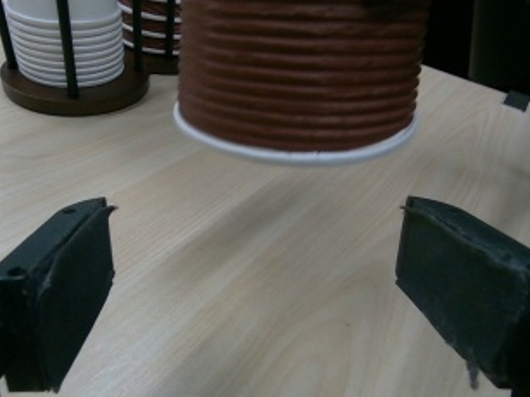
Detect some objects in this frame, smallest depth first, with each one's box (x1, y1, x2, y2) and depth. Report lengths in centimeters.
- white paper cup: [14, 41, 119, 64]; 24.5 cm
- white paper cup: [16, 48, 124, 69]; 24.8 cm
- white paper cup: [17, 52, 124, 79]; 24.9 cm
- white paper cup: [10, 26, 121, 48]; 25.0 cm
- white paper cup: [21, 64, 124, 88]; 25.3 cm
- white paper cup: [5, 3, 121, 31]; 25.4 cm
- white paper cup: [7, 14, 121, 38]; 25.6 cm
- white paper cup: [10, 33, 123, 57]; 26.1 cm
- white paper cup: [21, 62, 123, 83]; 26.2 cm
- white paper cup: [16, 47, 124, 67]; 26.3 cm

